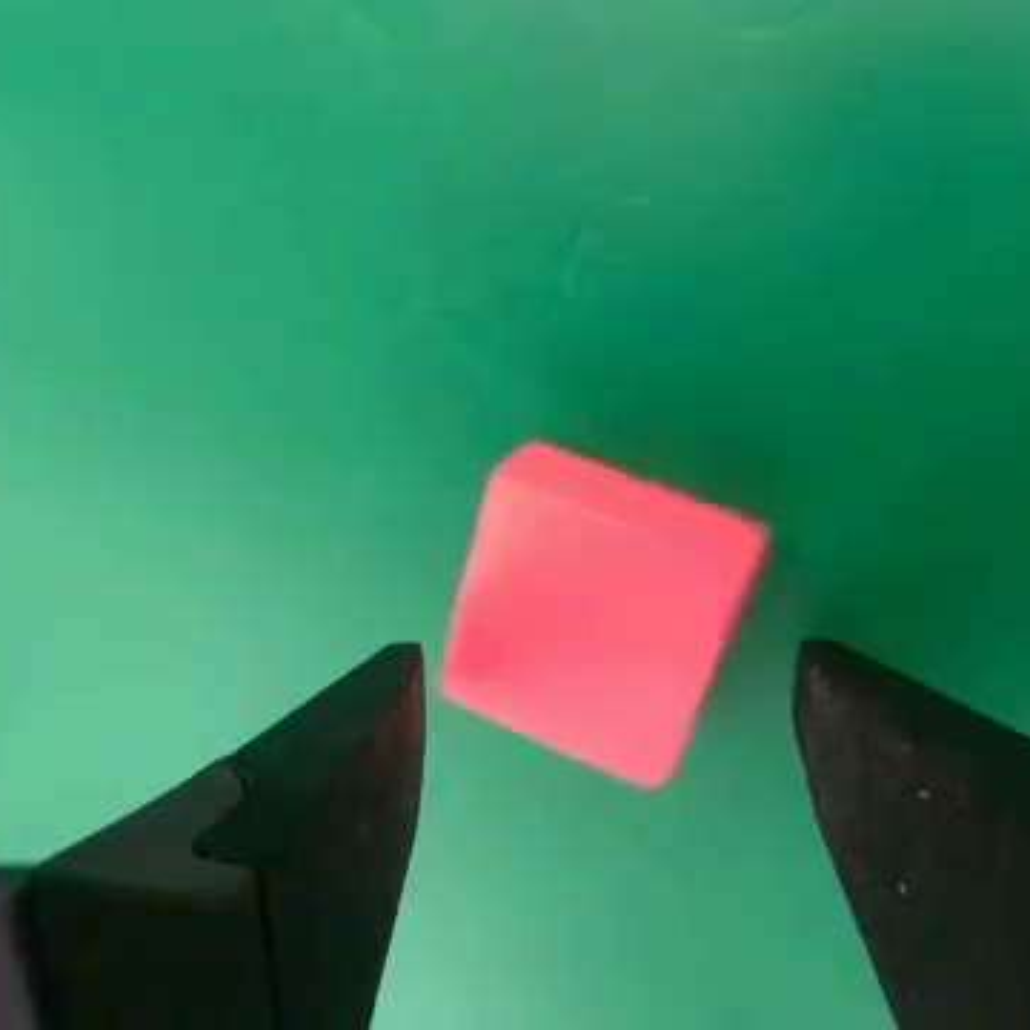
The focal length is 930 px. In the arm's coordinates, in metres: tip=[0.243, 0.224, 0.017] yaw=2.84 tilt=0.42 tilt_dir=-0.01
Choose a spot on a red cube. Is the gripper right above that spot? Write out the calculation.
Red cube: at (599, 607)
Spot straight below the gripper: (606, 676)
Gap right in the image ≈ 0.000 m
Gap up in the image ≈ 0.011 m
Image right, in the arm's axes = (cos(yaw), sin(yaw)) = (cos(2.84), sin(2.84)) = (-0.955, 0.297)
Image up, in the arm's axes = (-sin(yaw), cos(yaw)) = (-0.297, -0.955)
Move = gap right × image right + gap up × image up = 0.000 × (-0.955, 0.297) + 0.011 × (-0.297, -0.955) = (-0.003, -0.011) m
Goal = tip + move = (0.243, 0.224) + (-0.003, -0.011) = (0.240, 0.213) m
Length of the move = √((-0.003)² + (-0.011)²) = 0.011 m
Lined up (within 0.02 m)? 0.011 < 0.02, so yes
